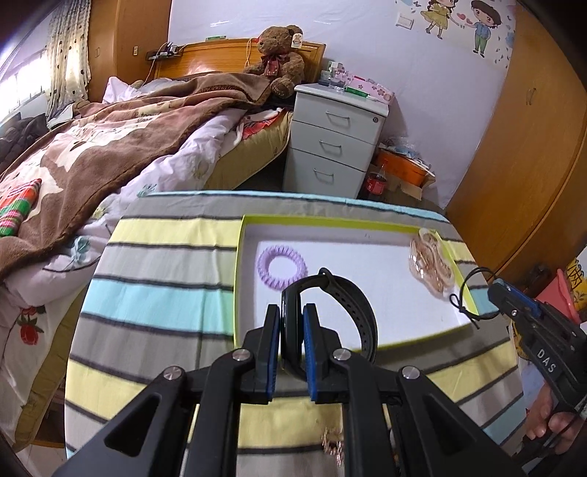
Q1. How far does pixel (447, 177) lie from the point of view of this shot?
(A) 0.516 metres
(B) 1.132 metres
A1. B

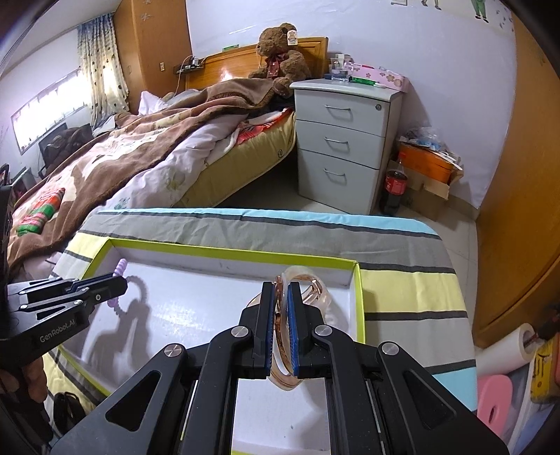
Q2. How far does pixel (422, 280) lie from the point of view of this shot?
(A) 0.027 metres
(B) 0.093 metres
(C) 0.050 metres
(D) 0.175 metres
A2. D

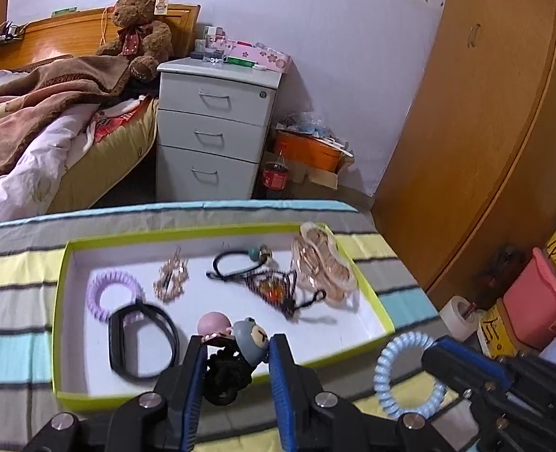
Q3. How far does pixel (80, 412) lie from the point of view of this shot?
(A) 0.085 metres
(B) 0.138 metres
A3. B

